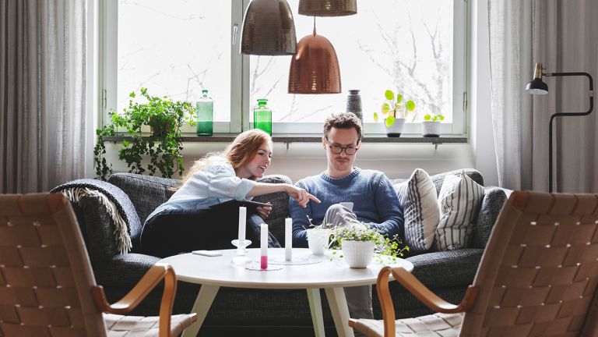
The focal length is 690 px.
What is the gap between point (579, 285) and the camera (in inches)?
69.1

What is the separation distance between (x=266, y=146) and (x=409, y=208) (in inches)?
30.1

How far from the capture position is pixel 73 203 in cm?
298

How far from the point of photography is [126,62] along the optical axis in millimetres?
4176

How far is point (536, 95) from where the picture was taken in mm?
3881

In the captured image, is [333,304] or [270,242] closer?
[333,304]

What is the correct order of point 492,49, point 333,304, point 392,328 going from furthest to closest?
point 492,49 → point 333,304 → point 392,328

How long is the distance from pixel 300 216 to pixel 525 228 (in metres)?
1.76

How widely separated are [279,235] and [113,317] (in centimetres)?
154

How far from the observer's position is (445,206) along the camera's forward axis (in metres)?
3.21

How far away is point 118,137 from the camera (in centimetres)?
395

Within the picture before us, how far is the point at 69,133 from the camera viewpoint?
385 centimetres

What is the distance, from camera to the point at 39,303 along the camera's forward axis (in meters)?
1.66

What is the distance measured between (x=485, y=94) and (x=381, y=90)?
0.61 m

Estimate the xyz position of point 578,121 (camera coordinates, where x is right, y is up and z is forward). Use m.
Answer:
(1.58, 0.27, 3.91)

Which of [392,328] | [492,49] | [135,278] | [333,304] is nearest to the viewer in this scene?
[392,328]

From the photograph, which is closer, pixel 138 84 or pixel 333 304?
pixel 333 304

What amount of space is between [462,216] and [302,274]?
1.29 meters

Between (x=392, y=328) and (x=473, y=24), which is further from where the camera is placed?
(x=473, y=24)

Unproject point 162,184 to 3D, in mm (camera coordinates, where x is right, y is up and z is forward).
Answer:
(-716, -84, 3621)

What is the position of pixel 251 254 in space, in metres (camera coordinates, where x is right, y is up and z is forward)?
(-0.17, -0.32, 2.54)

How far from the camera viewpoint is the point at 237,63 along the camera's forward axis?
4129mm

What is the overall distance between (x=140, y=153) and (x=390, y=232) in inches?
59.8
